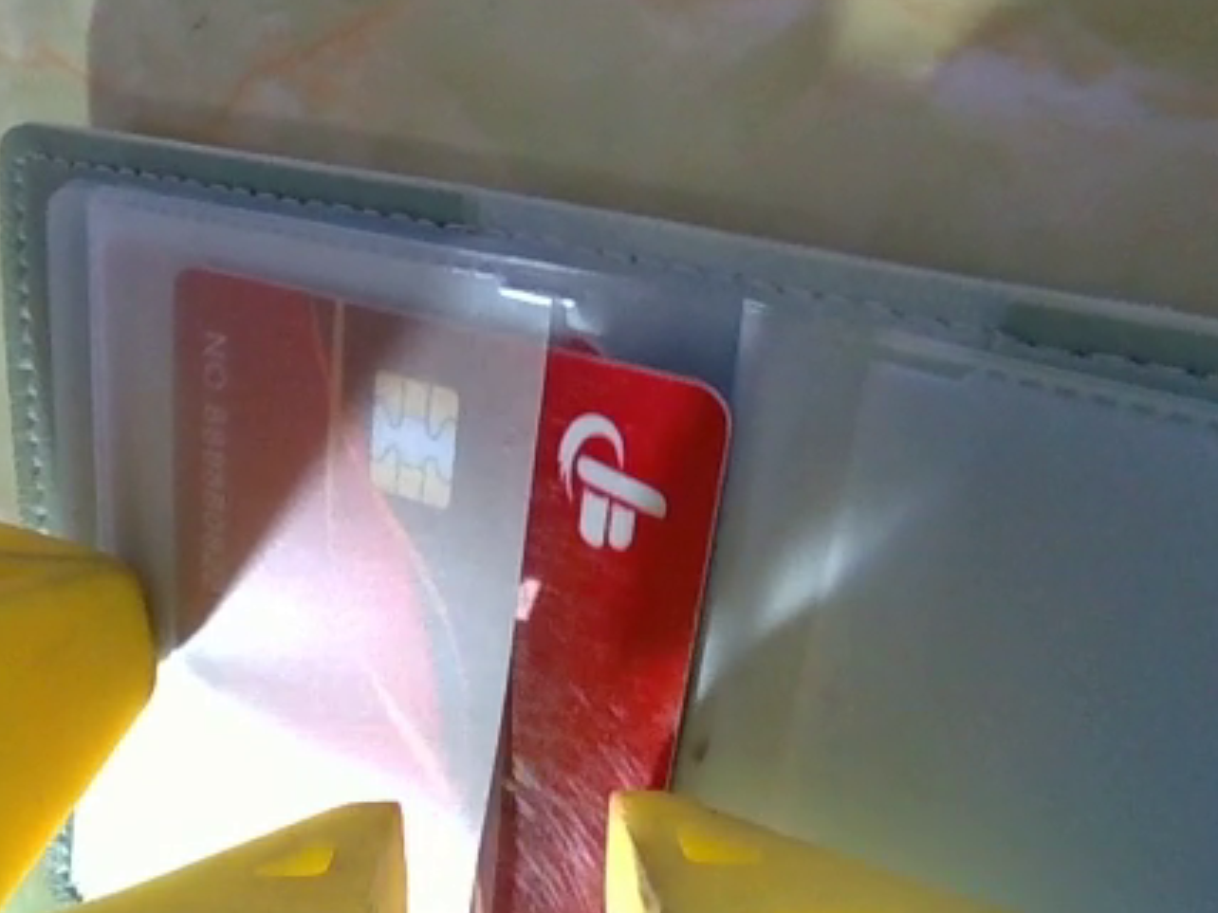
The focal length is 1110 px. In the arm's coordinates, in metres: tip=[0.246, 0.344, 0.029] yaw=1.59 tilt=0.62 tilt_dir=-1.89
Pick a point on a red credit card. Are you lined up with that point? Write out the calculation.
Red credit card: pixel (633, 442)
Going straight down, the gripper lands at: (542, 817)
Offset right in the image ≈ 0.009 m
Offset up in the image ≈ 0.035 m
Image right, in the arm's axes = (cos(yaw), sin(yaw)) = (cos(1.59), sin(1.59)) = (-0.019, 1.000)
Image up, in the arm's axes = (-sin(yaw), cos(yaw)) = (-1.000, -0.019)
Move = offset right × image right + offset up × image up = 0.009 × (-0.019, 1.000) + 0.035 × (-1.000, -0.019) = (-0.035, 0.008) m
Target = tip + move = (0.246, 0.344) + (-0.035, 0.008) = (0.211, 0.352) m
Distance to move = √((-0.035)² + 0.008²) = 0.036 m
Lined up (within 0.02 m)? 0.036 ≥ 0.02, so no
